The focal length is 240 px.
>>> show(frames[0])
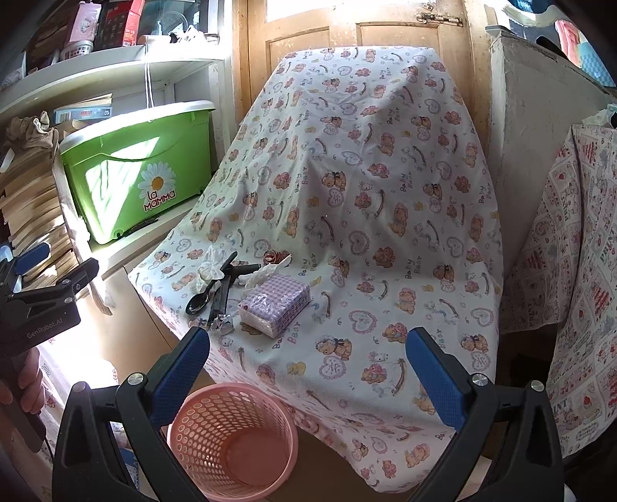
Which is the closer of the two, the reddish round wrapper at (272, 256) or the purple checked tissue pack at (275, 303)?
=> The purple checked tissue pack
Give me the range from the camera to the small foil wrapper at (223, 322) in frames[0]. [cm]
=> Roughly 24.7 centimetres
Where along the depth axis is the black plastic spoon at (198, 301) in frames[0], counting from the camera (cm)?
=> Roughly 28.4 centimetres
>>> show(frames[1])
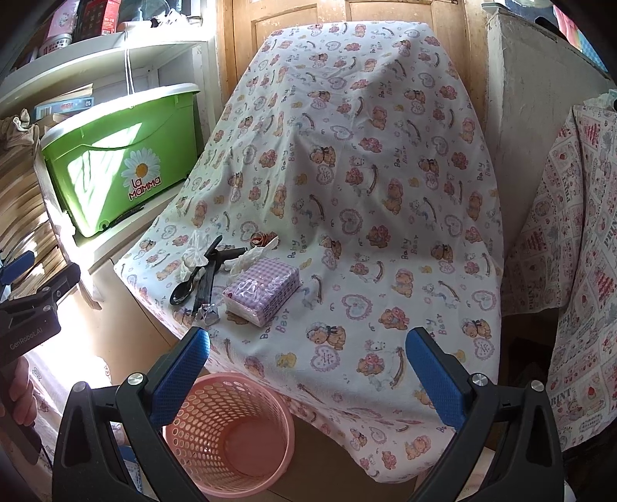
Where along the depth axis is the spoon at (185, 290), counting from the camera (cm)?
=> Roughly 26.3 centimetres
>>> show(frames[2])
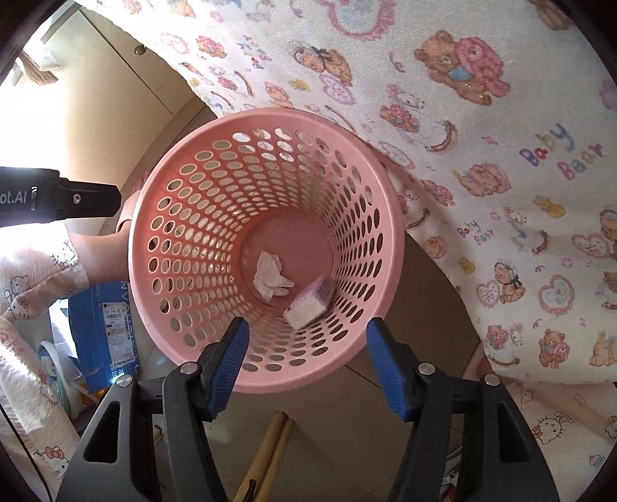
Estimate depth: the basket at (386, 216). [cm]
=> Roughly 17.4 centimetres
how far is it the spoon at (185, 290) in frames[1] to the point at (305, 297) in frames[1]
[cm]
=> Roughly 14.9 centimetres
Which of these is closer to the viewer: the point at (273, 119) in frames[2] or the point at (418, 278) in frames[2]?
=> The point at (273, 119) in frames[2]
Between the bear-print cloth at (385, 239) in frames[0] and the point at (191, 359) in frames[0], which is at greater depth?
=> The bear-print cloth at (385, 239) in frames[0]
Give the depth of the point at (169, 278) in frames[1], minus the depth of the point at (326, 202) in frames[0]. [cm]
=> -5.4 centimetres
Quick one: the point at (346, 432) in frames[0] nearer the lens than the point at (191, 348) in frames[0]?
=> Nope
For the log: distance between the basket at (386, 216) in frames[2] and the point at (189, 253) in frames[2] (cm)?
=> Roughly 22.5 centimetres
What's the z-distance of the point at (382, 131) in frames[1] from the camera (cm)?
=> Roughly 29.8 centimetres
